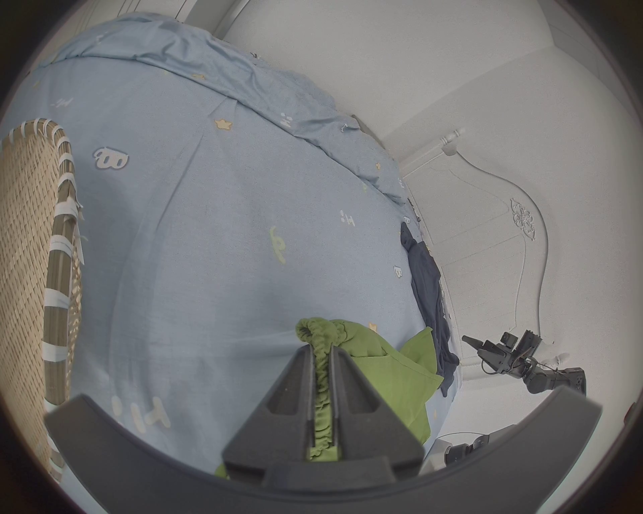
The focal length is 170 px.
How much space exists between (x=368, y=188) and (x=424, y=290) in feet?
1.320

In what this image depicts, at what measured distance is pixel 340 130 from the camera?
0.459m

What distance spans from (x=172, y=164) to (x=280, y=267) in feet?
0.623

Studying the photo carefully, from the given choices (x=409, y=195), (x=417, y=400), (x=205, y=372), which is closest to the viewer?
(x=205, y=372)

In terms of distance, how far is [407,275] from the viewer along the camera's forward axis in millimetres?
517

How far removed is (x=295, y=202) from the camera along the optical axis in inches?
11.00

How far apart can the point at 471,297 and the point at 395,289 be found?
624 mm

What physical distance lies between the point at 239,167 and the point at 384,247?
0.399 metres

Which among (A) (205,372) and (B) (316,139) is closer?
(A) (205,372)

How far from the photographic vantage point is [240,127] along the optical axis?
255 millimetres

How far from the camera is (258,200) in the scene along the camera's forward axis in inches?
9.02

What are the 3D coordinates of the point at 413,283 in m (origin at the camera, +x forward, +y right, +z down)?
(0.530, 0.305, 0.086)

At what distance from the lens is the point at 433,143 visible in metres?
0.943

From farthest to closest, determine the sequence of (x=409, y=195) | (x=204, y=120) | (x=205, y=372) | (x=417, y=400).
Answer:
(x=409, y=195)
(x=417, y=400)
(x=204, y=120)
(x=205, y=372)

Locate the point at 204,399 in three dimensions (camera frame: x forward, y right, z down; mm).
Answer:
(106, -101, 123)

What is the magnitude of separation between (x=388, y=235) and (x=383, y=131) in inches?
54.97

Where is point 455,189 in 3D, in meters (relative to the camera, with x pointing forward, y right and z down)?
(0.813, 0.781, -0.396)

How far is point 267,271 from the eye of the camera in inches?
7.89

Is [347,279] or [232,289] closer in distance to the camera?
[232,289]

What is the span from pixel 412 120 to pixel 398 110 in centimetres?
15.4

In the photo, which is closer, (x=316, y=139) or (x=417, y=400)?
(x=417, y=400)

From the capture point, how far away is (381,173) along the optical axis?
58.9 cm

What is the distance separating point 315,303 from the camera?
233 mm
